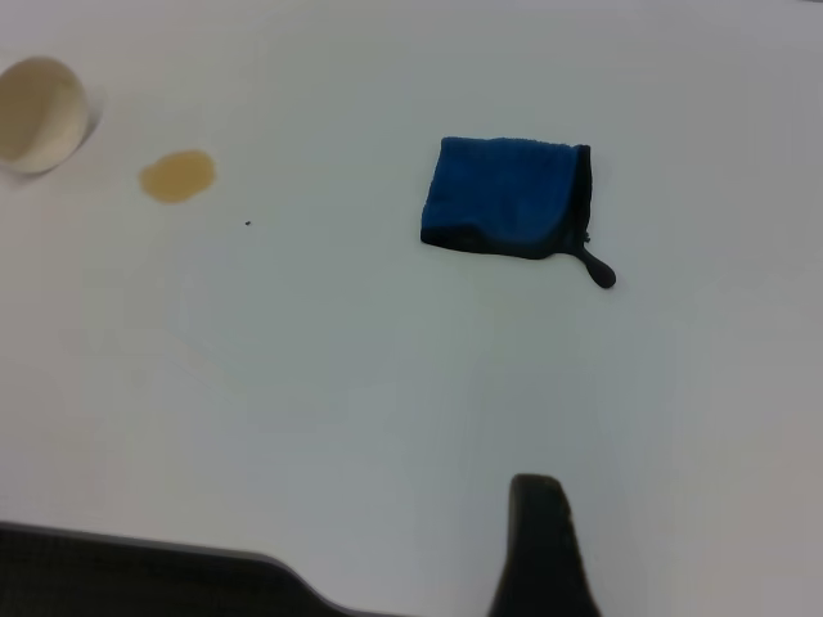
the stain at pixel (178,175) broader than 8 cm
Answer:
nope
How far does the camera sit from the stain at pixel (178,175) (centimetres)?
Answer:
62.4 cm
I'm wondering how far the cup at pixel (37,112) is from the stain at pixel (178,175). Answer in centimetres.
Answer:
12.8 cm
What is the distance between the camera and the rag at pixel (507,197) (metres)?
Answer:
0.596 m
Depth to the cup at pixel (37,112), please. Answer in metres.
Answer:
0.636 m
